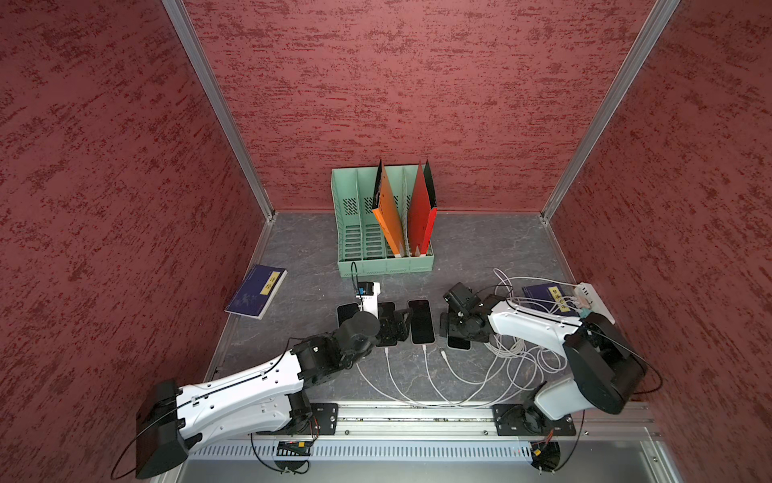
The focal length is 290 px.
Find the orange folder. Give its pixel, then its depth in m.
(386, 212), 0.858 m
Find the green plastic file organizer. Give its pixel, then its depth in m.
(364, 248), 1.112 m
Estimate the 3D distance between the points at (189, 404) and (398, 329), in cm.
38.6
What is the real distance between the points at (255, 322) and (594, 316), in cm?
90.2
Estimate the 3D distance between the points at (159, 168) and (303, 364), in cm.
58.2
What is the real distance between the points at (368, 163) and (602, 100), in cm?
77.5
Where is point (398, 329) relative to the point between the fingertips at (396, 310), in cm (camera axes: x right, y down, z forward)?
0.4, 1.7, -9.6
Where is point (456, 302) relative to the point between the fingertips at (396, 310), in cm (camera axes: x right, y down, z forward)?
15.4, -2.4, -1.3
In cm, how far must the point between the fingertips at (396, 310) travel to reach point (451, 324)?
17.8
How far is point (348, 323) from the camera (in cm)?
54.1
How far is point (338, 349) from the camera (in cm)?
55.4
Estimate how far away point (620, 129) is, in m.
0.88
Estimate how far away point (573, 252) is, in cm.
110.9
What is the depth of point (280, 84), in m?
0.86
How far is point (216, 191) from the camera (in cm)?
91.7
